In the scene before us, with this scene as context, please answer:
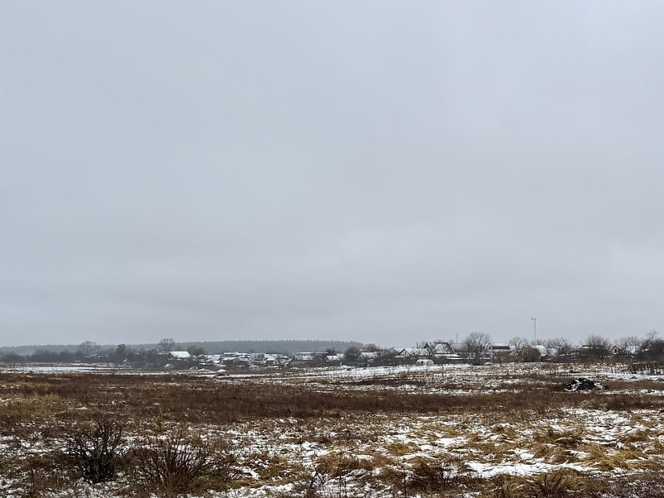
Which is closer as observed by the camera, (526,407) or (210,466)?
(210,466)

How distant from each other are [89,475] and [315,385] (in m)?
41.2

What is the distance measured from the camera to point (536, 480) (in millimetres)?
10360

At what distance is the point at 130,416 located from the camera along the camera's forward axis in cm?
2384

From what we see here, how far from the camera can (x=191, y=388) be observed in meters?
45.6

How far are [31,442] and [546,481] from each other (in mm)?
12892

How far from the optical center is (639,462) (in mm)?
11855

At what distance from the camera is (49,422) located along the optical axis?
68.2 ft

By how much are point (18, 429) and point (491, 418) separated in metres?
15.5

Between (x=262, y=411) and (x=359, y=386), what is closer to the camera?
(x=262, y=411)

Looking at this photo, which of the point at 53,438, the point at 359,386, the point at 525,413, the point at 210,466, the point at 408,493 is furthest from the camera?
the point at 359,386

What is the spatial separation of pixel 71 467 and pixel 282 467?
4.02 metres

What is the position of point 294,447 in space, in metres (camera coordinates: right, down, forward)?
(-0.88, 5.41, 15.88)

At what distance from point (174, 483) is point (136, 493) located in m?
0.61

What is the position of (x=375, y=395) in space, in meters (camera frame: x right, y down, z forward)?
(2.88, 9.18, 35.69)

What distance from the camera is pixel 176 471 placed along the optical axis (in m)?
11.5

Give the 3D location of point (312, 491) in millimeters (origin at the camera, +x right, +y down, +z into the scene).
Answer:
(-282, 4469, 10659)

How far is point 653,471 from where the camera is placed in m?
11.0

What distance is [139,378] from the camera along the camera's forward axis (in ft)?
220

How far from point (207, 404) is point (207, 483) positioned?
62.0 feet

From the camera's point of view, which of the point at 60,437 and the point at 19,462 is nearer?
the point at 19,462

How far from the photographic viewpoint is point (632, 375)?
5511 cm

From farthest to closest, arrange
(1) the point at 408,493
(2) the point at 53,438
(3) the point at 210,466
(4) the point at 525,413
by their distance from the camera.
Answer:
(4) the point at 525,413 → (2) the point at 53,438 → (3) the point at 210,466 → (1) the point at 408,493
